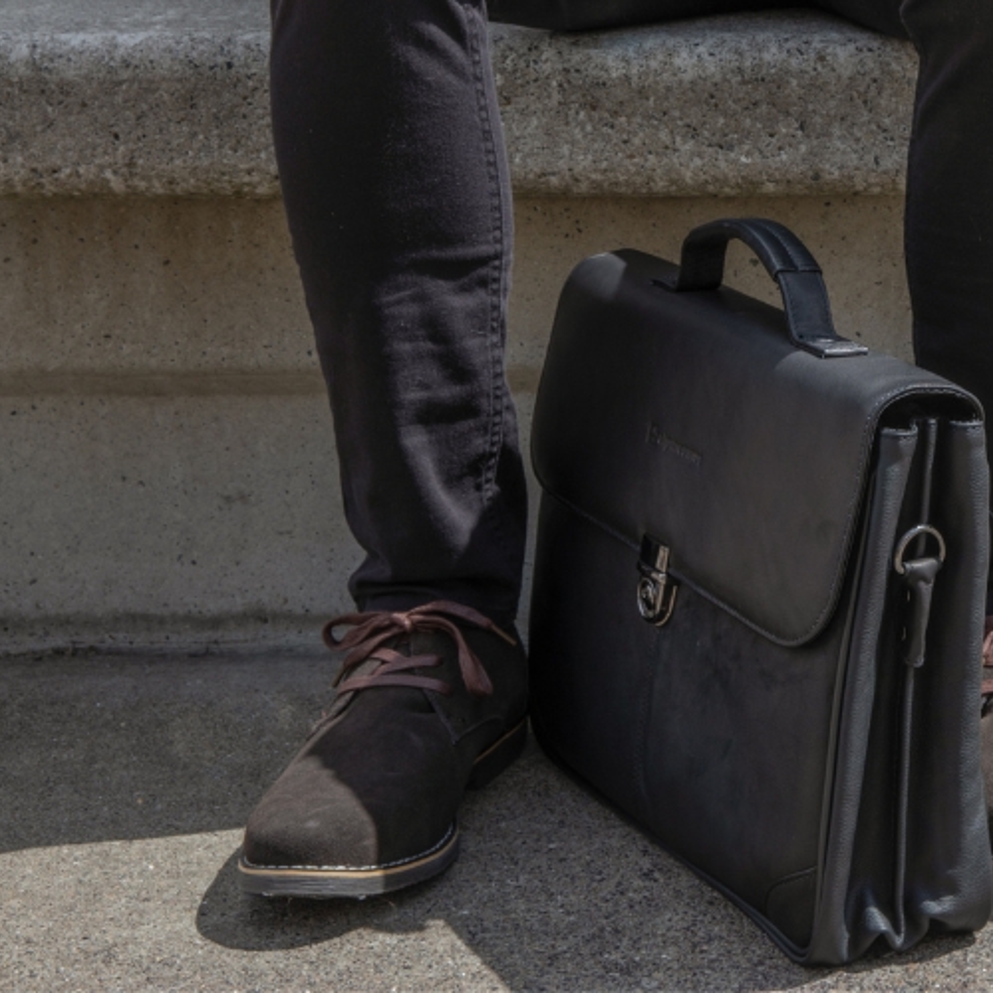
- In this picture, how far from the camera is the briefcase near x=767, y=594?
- about 4.3 feet
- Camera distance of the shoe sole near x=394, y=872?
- about 4.5 feet
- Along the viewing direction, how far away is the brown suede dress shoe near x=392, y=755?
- about 4.7 feet
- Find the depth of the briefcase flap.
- about 4.4 feet
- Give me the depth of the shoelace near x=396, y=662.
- about 4.8 feet
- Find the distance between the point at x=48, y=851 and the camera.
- about 4.8 feet
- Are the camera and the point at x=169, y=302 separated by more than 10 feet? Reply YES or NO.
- NO
